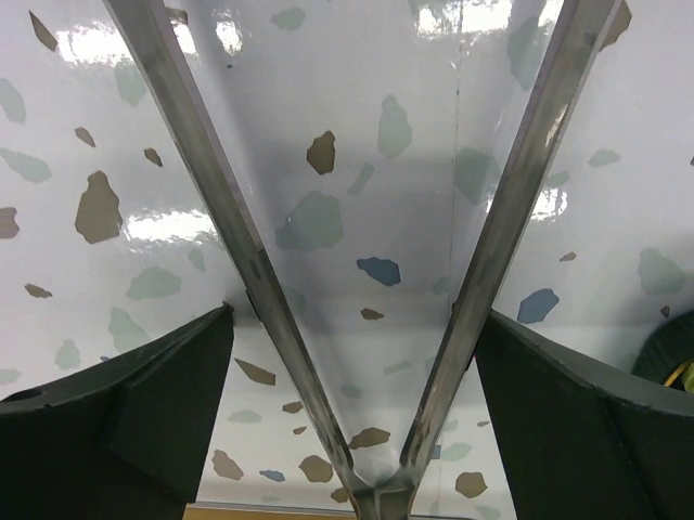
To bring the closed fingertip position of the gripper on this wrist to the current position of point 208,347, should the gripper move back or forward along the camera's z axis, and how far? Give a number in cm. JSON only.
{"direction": "back", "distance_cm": 2.4}

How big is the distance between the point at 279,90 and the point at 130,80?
1.59 inches

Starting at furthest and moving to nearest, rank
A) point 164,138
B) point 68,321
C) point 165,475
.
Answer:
point 68,321
point 164,138
point 165,475

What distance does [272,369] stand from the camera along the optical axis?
16.3 cm

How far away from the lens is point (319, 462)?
0.188 meters

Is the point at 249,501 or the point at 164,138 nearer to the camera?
the point at 164,138

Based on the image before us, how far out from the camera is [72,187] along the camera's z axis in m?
0.129

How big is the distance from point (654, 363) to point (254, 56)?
0.527 ft

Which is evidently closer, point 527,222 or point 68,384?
point 68,384

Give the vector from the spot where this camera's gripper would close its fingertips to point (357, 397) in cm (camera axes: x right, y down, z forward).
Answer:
(0.2, 3.4, 2.0)

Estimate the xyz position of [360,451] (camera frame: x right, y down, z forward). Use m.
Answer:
(0.002, 0.080, 0.184)

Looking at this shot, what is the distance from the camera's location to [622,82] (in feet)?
0.375

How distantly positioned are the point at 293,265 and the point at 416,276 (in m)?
0.041

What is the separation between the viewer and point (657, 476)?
6.1 cm

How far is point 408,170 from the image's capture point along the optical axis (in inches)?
4.97

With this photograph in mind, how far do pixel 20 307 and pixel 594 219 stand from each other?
0.198m

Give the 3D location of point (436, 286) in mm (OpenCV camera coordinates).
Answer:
(27, 7, 145)

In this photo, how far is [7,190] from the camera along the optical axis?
0.130 meters

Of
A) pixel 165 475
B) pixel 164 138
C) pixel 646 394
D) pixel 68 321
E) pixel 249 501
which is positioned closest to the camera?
pixel 646 394

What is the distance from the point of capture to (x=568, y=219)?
5.24 inches

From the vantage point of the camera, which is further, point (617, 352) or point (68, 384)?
point (617, 352)

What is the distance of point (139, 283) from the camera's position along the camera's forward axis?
5.72 inches

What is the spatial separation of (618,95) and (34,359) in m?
0.217

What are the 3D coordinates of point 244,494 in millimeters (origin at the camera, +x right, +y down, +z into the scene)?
(-52, 107, 199)

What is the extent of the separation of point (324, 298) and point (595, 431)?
0.303 ft

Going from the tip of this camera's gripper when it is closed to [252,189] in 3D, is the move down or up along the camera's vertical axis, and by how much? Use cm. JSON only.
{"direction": "up", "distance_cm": 4.1}

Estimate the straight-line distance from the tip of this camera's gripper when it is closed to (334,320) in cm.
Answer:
0.7
